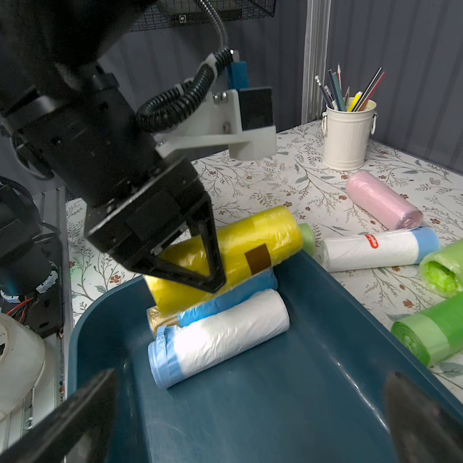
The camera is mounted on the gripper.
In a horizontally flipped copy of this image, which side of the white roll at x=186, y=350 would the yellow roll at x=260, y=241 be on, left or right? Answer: left
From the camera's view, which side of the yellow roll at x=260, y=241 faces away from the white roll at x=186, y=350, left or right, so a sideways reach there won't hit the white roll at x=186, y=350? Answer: right
